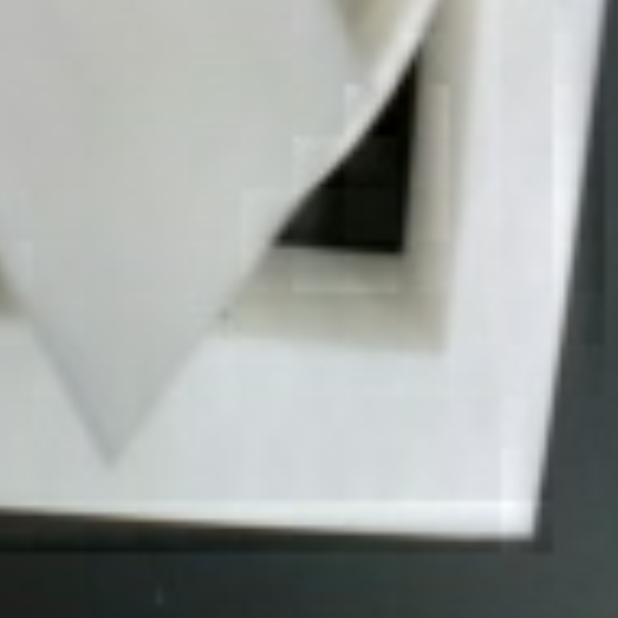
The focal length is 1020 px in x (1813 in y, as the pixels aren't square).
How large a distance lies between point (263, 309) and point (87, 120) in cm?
8.4

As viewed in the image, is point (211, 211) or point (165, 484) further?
point (165, 484)

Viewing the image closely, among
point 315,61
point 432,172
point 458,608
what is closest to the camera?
point 315,61

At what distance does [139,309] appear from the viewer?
10.4 centimetres

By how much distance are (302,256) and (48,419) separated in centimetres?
5.4

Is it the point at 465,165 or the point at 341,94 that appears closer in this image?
the point at 341,94

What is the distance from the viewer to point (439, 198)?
0.188 meters

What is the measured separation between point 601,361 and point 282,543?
69mm

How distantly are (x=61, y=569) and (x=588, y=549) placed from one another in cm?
11.3

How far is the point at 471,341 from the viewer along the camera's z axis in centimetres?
18.1

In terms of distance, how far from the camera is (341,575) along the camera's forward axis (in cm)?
22.1

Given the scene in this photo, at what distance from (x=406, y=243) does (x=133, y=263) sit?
10.8cm

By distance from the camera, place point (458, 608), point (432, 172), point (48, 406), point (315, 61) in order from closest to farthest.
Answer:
point (315, 61)
point (48, 406)
point (432, 172)
point (458, 608)

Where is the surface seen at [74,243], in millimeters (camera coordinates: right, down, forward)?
(-23, -4, 102)

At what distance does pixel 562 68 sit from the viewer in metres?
0.173

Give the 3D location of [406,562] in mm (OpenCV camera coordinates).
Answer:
(21, 31, 223)

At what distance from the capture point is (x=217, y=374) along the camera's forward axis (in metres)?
0.174

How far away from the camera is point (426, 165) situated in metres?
0.195

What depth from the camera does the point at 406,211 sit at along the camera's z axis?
8.05 inches

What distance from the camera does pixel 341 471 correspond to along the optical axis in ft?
0.597

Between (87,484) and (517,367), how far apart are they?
76 millimetres

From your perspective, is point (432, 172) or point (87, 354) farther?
point (432, 172)

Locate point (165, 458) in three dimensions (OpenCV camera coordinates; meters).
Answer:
(-0.025, 0.015, 0.176)
